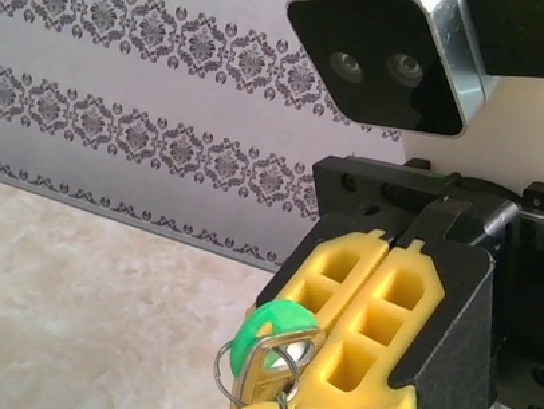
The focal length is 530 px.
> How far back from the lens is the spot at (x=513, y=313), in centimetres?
14.5 cm
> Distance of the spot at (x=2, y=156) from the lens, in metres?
0.729 m
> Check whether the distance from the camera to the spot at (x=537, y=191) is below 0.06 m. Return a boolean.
false
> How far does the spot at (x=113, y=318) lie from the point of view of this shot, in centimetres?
48.9 cm
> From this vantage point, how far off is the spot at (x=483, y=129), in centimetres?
14.6 cm
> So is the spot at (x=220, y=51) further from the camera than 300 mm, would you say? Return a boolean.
true
